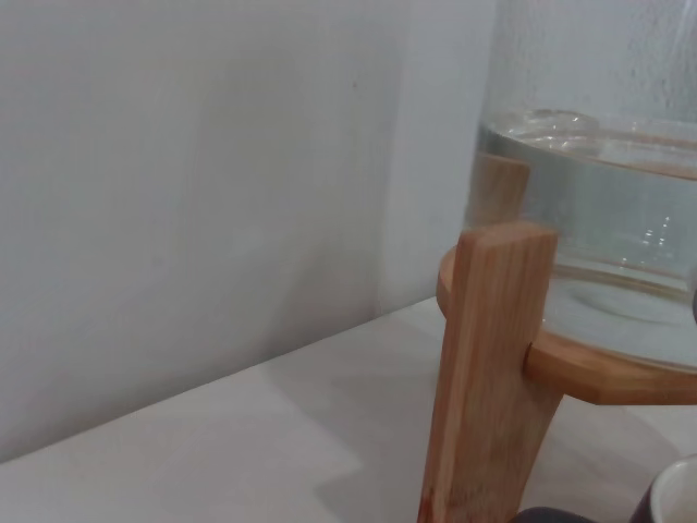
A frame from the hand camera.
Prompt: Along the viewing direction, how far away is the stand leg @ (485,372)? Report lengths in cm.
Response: about 22.2 cm

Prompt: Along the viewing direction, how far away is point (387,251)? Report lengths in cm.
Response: about 47.5 cm

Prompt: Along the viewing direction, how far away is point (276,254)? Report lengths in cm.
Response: about 39.7 cm

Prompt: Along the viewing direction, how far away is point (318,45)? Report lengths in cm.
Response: about 36.7 cm

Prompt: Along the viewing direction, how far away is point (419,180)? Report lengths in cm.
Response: about 47.5 cm

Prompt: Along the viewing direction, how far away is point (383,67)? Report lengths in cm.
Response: about 41.0 cm

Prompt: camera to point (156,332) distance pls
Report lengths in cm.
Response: about 35.4 cm

